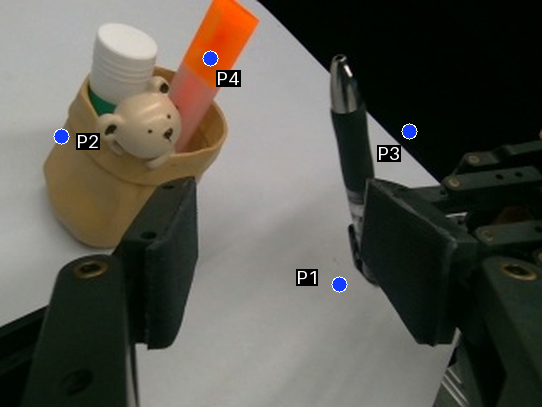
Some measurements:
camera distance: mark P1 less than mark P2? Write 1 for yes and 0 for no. 0
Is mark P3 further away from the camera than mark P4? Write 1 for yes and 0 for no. 1
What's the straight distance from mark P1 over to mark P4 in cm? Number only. 19.4
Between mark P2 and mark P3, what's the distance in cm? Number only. 65.3
